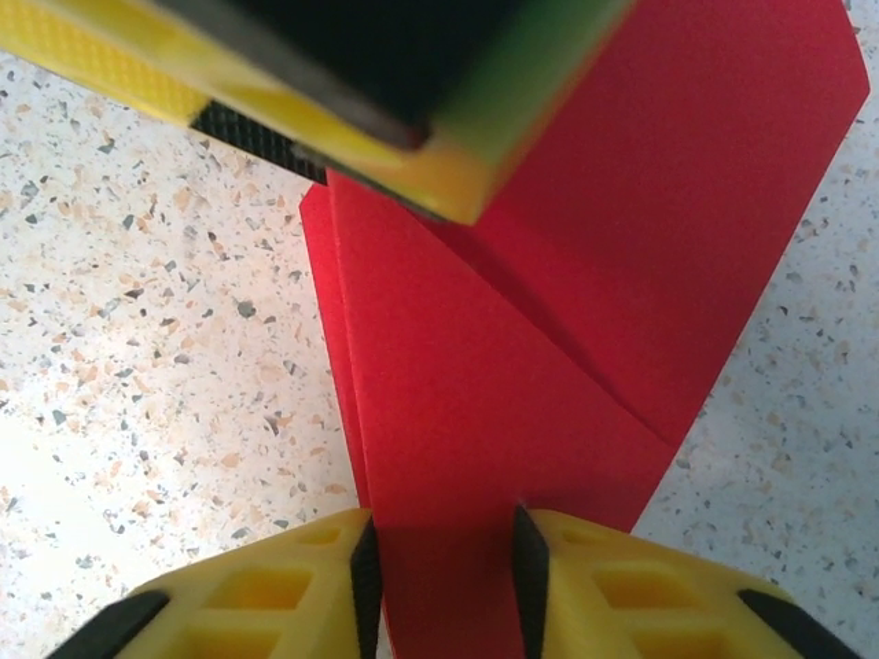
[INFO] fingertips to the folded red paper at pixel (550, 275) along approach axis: 0.035 meters
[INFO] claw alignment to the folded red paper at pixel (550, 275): right by 0.020 meters and up by 0.035 meters
